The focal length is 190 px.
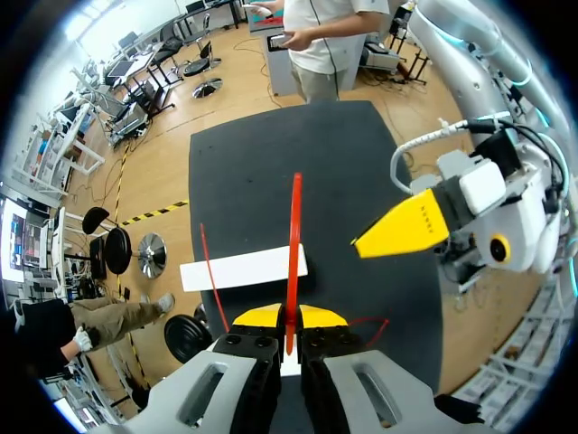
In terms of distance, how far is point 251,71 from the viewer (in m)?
1.679

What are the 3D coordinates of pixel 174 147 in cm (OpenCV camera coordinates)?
(-113.7, -72.6, 147.6)

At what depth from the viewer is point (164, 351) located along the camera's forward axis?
1106 millimetres

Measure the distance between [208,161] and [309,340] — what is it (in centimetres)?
60.3

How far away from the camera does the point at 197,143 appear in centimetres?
56.2

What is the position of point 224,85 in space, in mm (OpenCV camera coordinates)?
(-778, -1558, 1643)

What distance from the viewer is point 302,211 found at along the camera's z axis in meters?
0.507

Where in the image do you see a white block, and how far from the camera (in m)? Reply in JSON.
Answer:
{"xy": [245, 268], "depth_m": 0.367}

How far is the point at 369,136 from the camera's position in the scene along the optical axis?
0.546 meters

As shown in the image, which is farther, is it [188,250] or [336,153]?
[188,250]

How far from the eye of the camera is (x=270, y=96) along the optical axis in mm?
1555

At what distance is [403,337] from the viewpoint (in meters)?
0.417

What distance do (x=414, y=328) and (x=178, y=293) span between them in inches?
58.95

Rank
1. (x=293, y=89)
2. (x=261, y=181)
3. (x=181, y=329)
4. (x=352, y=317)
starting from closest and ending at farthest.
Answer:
1. (x=352, y=317)
2. (x=261, y=181)
3. (x=181, y=329)
4. (x=293, y=89)

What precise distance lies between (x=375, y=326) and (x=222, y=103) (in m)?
2.100

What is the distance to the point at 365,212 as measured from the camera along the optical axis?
496mm

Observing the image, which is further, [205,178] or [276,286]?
[205,178]

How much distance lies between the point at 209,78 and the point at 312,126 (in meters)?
2.194

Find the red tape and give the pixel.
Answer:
[295, 245]
